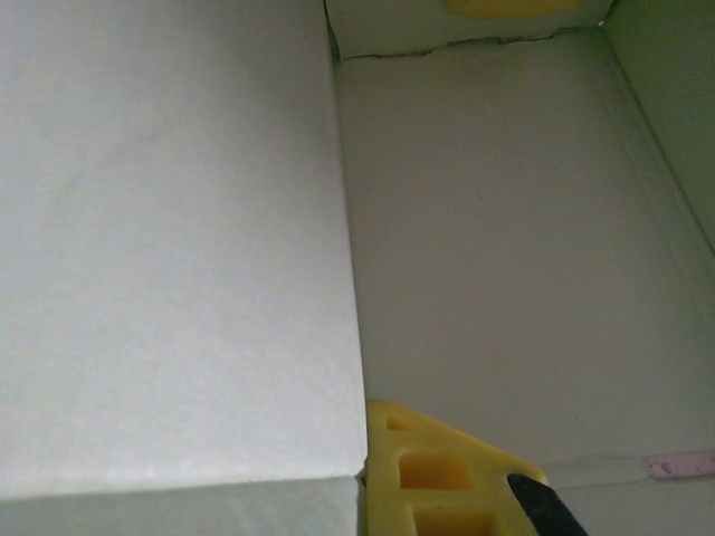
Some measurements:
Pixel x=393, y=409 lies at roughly 8.5 centimeters from the camera.
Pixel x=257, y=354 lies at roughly 7.0 centimeters from the camera.
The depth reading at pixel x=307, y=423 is 6.9 centimeters.
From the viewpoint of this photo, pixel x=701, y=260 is 11.9 centimeters away.
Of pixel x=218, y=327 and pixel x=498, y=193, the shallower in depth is pixel x=218, y=327.
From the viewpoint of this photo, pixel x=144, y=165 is 7.1 centimeters away.
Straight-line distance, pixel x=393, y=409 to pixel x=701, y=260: 9.8 centimeters.
